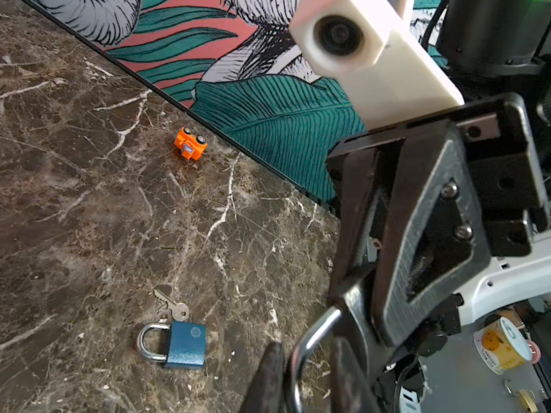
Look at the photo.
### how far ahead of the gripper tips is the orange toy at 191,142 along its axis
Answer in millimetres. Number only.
391

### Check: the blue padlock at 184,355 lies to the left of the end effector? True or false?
True

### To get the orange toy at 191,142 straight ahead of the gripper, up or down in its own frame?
down

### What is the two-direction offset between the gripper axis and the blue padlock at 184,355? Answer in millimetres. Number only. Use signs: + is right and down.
[-107, 192]

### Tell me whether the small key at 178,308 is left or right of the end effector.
left

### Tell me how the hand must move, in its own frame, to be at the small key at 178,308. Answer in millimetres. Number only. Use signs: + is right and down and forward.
[-127, 186, 185]

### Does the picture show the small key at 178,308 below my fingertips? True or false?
False

